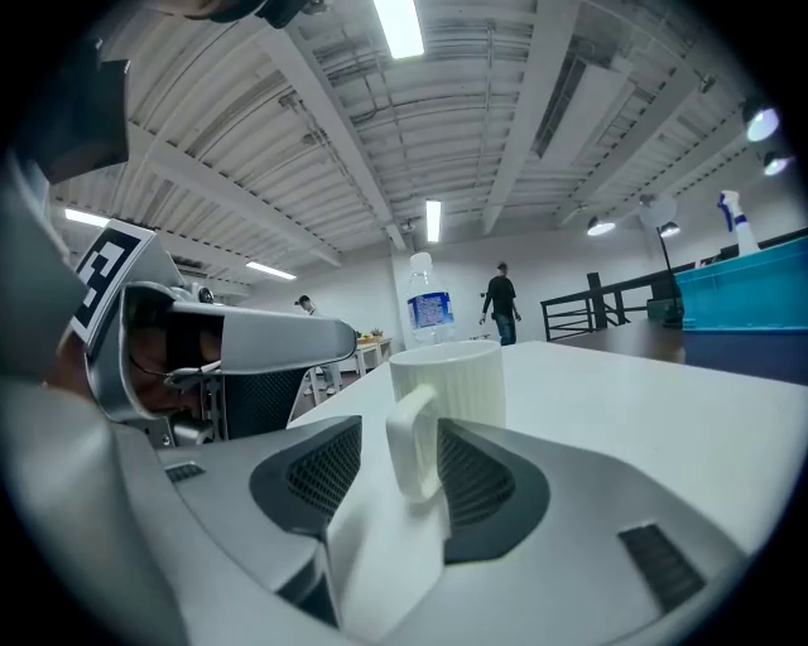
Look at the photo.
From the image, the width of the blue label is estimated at 0.06 m.
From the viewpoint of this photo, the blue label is 0.25 m away.
